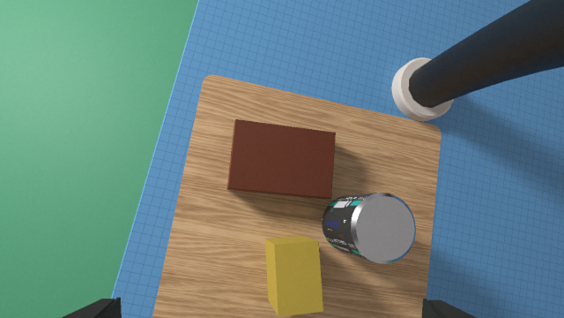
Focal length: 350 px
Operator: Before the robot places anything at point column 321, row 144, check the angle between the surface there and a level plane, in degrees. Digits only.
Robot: 0
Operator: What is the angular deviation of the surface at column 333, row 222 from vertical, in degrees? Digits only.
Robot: 0
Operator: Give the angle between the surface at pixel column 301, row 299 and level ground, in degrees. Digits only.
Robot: 0
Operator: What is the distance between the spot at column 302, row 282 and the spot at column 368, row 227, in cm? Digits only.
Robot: 9.4
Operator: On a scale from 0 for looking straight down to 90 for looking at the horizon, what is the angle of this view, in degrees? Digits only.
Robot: 13
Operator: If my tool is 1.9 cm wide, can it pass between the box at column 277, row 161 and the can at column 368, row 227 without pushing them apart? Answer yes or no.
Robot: No
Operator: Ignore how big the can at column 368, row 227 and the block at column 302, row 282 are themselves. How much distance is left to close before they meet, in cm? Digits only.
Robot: 2.6
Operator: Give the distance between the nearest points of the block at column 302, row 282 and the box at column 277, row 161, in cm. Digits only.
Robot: 5.0
